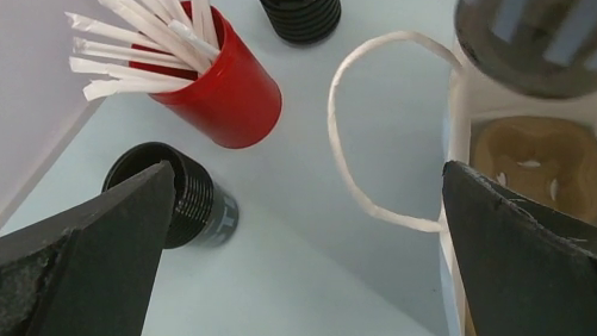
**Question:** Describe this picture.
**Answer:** A gripper's dark jaws reach over a pale surface holding a red cup full of white paper-wrapped sticks, black ridged cups, and a bin with a white loop on its side.

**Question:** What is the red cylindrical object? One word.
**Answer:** Cup

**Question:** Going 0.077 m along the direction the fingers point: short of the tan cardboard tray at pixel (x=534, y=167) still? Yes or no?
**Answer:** Yes.

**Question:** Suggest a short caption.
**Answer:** Gripper above cups on a pale table

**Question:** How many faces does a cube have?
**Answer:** A cube has six faces.

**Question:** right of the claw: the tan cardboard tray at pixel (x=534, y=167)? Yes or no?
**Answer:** Yes.

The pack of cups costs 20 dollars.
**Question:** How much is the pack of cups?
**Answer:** 20 dollars

